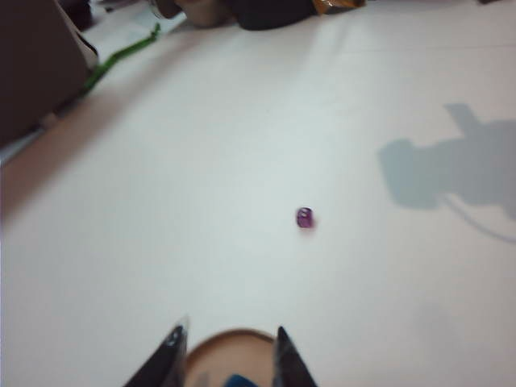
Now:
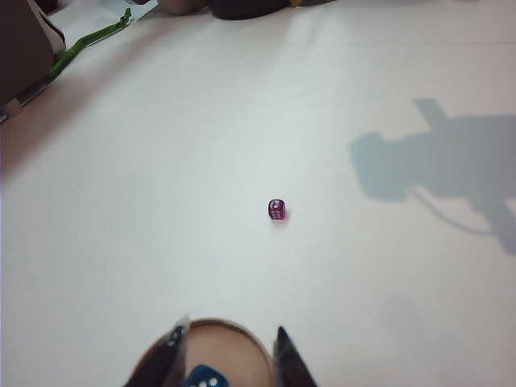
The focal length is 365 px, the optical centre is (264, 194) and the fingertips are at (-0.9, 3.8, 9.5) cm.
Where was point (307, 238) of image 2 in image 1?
[335, 246]
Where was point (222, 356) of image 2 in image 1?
[255, 366]
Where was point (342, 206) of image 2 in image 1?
[371, 214]
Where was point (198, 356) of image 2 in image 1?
[230, 365]
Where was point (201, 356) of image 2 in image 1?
[233, 365]
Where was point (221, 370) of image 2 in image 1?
[257, 382]
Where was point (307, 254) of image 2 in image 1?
[335, 262]
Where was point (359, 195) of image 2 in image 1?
[389, 203]
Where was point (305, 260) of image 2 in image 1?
[334, 269]
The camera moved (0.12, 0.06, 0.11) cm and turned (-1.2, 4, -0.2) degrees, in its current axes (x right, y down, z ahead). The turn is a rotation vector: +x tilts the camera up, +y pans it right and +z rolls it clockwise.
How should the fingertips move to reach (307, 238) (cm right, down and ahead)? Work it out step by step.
Match in image 1: (335, 246)
Lens distortion: small
With the camera's turn undone = (335, 246) rotated by (1.2, -4, 0.2) degrees = (309, 238)
Disparity in x = 309 - 307 = 2 px, too small to triangulate
Depth ~ 27.2 cm
Right of the camera = (x - centre x) * depth / focal length = (307 - 264) * 27.2 / 365 = 3.2 cm
Down from the camera = (y - centre y) * depth / focal length = (238 - 194) * 27.2 / 365 = 3.3 cm
Offset = (right, down, depth) - fingertips = (3.2, 3.3, 27.2) - (-0.9, 3.8, 9.5) = (4.1, -0.5, 17.7) cm
Between the fingers? no
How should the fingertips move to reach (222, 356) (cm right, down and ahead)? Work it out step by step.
Match in image 1: (255, 366)
Lens distortion: small
With the camera's turn undone = (255, 366) rotated by (1.2, -4, 0.2) degrees = (229, 357)
Disparity in x = 229 - 222 = 7 px, too small to triangulate
Depth ~ 12.7 cm
Right of the camera = (x - centre x) * depth / focal length = (222 - 264) * 12.7 / 365 = -1.5 cm
Down from the camera = (y - centre y) * depth / focal length = (356 - 194) * 12.7 / 365 = 5.6 cm
Offset = (right, down, depth) - fingertips = (-1.5, 5.6, 12.7) - (-0.9, 3.8, 9.5) = (-0.6, 1.8, 3.2) cm
Between the fingers? no
